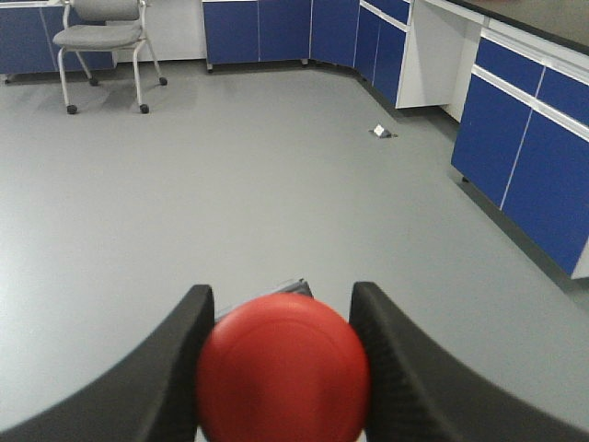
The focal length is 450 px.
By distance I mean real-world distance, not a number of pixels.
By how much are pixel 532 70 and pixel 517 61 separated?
3.33 inches

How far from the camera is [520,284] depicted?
5.151 feet

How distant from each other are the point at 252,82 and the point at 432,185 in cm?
167.6

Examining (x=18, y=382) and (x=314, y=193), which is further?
(x=314, y=193)

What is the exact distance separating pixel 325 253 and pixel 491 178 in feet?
2.467

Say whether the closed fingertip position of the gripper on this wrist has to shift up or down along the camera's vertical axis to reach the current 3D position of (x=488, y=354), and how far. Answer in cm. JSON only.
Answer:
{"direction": "down", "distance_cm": 41.7}

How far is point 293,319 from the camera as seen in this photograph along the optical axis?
9.8 centimetres

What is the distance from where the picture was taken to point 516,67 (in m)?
1.620

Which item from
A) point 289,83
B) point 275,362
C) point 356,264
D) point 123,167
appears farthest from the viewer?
point 289,83

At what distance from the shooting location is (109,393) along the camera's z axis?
0.070 meters

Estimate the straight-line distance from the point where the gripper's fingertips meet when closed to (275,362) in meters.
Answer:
0.028

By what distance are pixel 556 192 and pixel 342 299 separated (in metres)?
0.790

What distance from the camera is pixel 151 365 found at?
0.078 metres

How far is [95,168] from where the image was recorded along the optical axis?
2213mm

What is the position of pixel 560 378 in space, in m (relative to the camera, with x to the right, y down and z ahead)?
(0.763, 0.490, 1.266)

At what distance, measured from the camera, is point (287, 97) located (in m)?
3.036

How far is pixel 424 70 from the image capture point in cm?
259.8

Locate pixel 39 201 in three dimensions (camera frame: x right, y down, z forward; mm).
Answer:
(-1064, 1, 1976)

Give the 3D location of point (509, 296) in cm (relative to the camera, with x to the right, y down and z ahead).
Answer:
(74.6, 31.6, 152.4)

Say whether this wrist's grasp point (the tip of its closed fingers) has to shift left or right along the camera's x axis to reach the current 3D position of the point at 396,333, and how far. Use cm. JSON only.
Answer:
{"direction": "right", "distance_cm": 2.2}

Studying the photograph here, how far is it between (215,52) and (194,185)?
1669 millimetres

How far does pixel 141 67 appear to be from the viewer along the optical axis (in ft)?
11.766

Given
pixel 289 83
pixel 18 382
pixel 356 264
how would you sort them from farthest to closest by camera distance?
1. pixel 289 83
2. pixel 356 264
3. pixel 18 382

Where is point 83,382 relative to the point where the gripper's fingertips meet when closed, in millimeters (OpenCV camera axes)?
(-548, 463, 1122)

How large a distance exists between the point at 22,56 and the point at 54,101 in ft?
1.688

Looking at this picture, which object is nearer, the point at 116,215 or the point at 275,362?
the point at 275,362

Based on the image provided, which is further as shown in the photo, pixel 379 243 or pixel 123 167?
pixel 123 167
